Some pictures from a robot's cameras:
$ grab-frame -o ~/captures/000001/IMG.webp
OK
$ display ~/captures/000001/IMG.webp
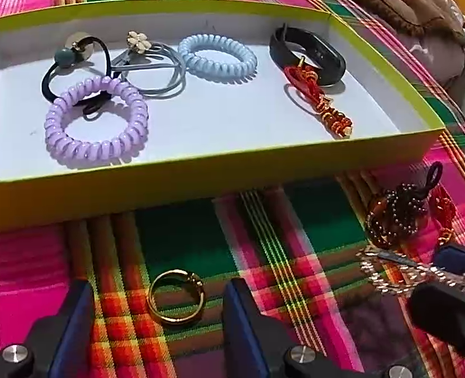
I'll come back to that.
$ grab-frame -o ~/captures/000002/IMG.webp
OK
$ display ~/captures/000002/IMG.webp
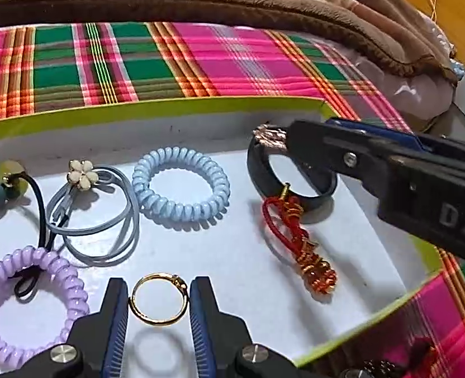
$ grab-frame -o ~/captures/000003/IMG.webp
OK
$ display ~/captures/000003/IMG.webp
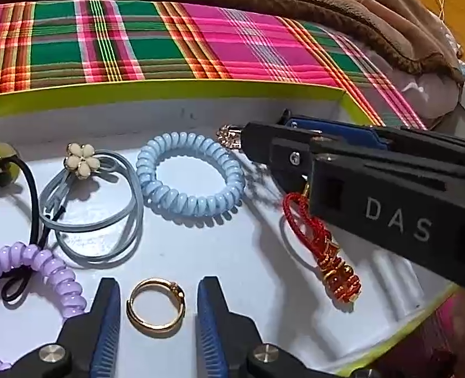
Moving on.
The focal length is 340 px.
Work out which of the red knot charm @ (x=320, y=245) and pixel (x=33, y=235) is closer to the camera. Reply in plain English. Of the red knot charm @ (x=320, y=245) and pixel (x=33, y=235), the shallower in depth is pixel (x=33, y=235).
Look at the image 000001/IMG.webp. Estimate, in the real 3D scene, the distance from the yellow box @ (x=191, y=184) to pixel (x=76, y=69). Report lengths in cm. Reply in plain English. The 3D distance between the yellow box @ (x=191, y=184) and pixel (x=76, y=69) comes to 12.1 cm.
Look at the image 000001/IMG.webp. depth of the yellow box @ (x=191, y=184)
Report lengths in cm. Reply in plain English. Seen from the camera, the yellow box @ (x=191, y=184) lies at a depth of 14.0 cm.
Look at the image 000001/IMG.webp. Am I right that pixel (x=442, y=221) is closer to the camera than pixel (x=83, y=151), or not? Nope
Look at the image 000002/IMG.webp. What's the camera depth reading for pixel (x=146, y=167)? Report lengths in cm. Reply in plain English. Seen from the camera, pixel (x=146, y=167) lies at a depth of 18.8 cm.
